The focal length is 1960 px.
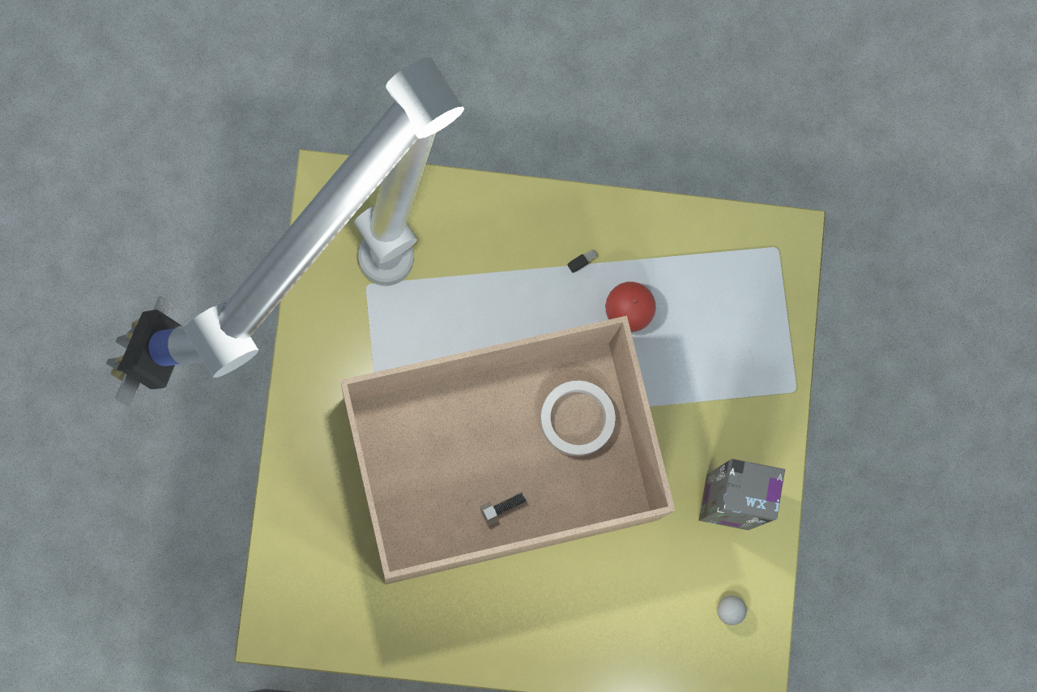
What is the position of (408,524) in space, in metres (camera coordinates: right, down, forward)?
(-0.148, 0.242, 2.653)

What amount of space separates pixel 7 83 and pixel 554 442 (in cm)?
155.6

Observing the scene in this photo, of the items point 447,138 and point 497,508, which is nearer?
point 497,508

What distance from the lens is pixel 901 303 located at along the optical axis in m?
3.71

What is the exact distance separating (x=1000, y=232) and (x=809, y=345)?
1157mm

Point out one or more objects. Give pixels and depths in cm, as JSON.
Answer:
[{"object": "ball", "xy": [731, 610], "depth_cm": 262.8}]

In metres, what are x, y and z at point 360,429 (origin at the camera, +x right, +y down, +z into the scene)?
(-0.214, 0.114, 2.670)

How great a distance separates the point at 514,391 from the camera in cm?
269.2

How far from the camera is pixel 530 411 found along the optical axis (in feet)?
8.82

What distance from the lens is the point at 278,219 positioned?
3.66m

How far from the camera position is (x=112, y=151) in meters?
3.66

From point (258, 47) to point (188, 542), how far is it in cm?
94.1

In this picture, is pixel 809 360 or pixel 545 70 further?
pixel 545 70

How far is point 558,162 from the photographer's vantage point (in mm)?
3715

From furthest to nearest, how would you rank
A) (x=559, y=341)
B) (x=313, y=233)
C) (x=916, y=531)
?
1. (x=916, y=531)
2. (x=559, y=341)
3. (x=313, y=233)

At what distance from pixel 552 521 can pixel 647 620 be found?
185mm

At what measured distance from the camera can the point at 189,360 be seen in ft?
7.15

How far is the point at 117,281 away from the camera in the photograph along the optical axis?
362.5cm
